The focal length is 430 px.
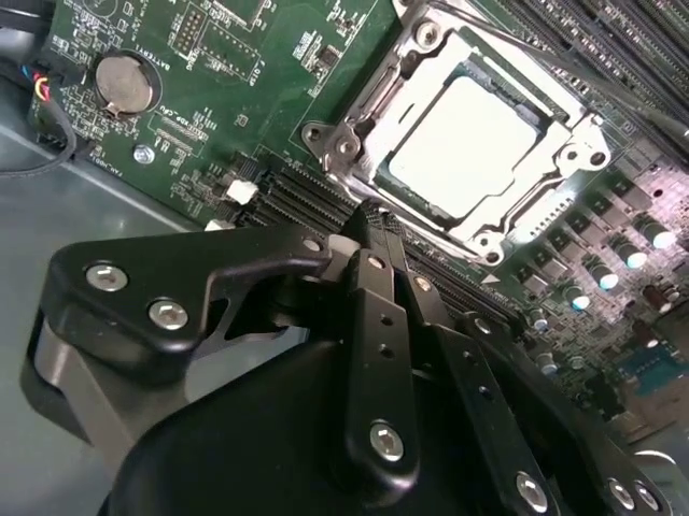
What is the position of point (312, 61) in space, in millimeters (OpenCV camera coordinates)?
(-10, -68, 150)

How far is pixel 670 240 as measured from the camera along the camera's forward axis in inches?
6.72

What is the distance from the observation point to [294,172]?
0.170m

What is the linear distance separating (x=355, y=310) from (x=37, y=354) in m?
0.059

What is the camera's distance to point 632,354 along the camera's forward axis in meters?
0.216

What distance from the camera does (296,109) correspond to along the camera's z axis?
0.522 ft

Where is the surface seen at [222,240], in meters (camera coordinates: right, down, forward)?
(-0.027, -0.003, 0.094)

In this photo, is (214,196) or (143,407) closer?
(143,407)

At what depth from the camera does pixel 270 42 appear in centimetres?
14.7

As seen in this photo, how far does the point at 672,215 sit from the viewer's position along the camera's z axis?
17.4 cm

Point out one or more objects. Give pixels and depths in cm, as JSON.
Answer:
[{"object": "thin metal rod", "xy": [619, 94], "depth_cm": 14.9}, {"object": "cpu cover", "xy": [564, 140], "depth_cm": 15.4}]

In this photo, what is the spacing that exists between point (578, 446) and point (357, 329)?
0.050 metres

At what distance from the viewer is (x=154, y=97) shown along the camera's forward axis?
0.155 meters

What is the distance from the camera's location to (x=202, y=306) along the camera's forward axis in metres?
0.075

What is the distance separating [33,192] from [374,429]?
153 millimetres

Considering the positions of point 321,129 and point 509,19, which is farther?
point 321,129

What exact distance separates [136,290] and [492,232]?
0.144 metres
